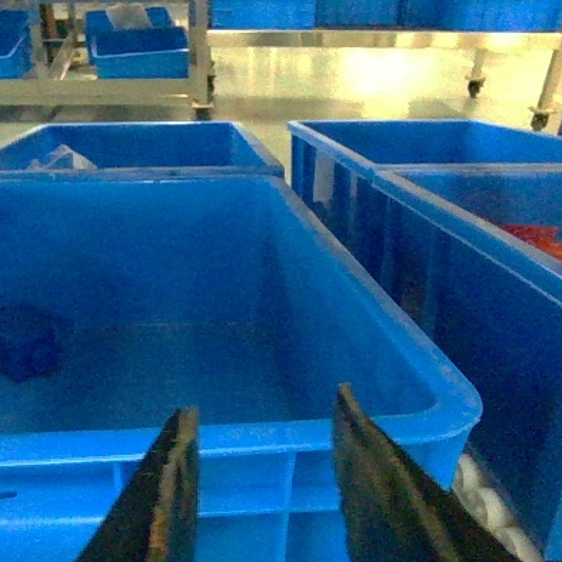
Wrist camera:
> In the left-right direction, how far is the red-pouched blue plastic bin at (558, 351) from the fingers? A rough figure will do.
Measured sideways from the fingers, the position of the red-pouched blue plastic bin at (558, 351) is 17 cm right.
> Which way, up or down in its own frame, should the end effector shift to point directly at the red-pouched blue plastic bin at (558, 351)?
In the gripper's own frame, the vertical direction toward the red-pouched blue plastic bin at (558, 351) is down.
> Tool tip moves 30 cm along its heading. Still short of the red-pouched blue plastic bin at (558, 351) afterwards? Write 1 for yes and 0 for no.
0
